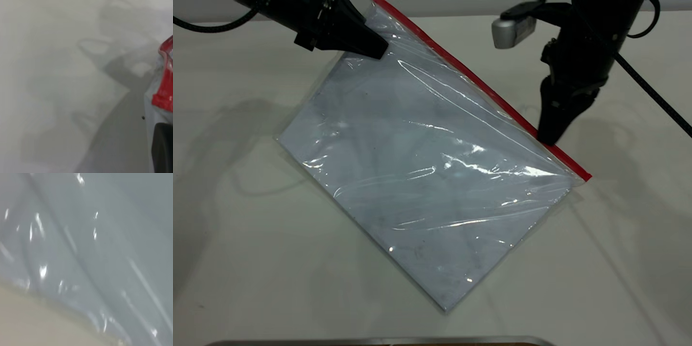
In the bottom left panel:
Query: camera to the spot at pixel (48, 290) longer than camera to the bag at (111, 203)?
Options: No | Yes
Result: Yes
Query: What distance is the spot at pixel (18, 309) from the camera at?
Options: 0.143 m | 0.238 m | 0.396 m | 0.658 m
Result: 0.238 m
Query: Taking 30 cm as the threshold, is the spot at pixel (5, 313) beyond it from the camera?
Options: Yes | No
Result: No
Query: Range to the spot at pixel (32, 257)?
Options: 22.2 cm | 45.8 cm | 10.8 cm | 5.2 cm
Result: 22.2 cm
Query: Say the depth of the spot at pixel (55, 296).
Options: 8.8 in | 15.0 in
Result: 8.8 in
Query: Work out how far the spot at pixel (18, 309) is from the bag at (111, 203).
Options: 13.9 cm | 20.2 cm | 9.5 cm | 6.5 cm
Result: 9.5 cm
